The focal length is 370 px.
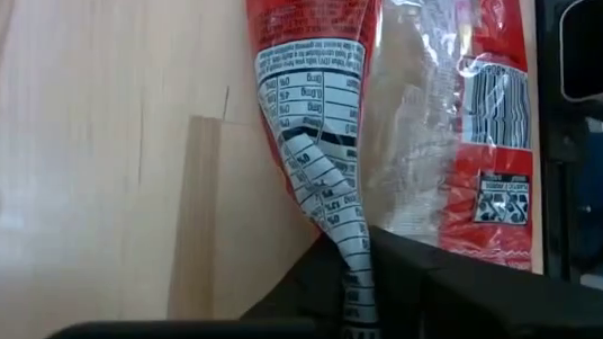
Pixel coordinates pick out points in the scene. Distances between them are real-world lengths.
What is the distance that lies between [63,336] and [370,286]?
6.4 cm

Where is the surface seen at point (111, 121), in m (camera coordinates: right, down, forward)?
(-0.052, -0.013, 0.102)

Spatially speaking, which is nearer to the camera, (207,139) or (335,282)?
(335,282)

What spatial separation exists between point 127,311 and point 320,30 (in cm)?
9.4

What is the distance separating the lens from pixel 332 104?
0.096 m

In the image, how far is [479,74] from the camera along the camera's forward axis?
0.133 metres

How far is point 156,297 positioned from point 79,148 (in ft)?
0.152

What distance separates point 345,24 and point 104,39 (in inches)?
2.63

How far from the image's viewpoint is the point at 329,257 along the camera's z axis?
3.24 inches

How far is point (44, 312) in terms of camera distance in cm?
9.5

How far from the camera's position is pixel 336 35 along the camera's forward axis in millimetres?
100

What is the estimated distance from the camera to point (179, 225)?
0.107m

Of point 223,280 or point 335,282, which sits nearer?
point 335,282

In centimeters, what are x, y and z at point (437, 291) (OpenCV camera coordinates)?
(2.4, 2.1, 6.2)

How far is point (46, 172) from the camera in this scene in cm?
9.7

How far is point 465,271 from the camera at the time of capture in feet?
0.207

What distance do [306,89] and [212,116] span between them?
32 millimetres

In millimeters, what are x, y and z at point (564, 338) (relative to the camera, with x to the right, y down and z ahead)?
(26, 17, 34)

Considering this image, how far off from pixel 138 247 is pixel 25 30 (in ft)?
0.207

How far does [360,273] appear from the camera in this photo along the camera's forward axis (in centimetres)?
8.6

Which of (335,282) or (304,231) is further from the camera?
(304,231)
